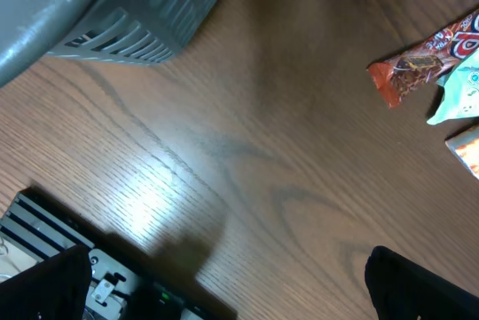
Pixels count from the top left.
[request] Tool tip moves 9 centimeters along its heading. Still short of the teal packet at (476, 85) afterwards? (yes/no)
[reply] yes
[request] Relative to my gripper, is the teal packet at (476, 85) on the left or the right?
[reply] right
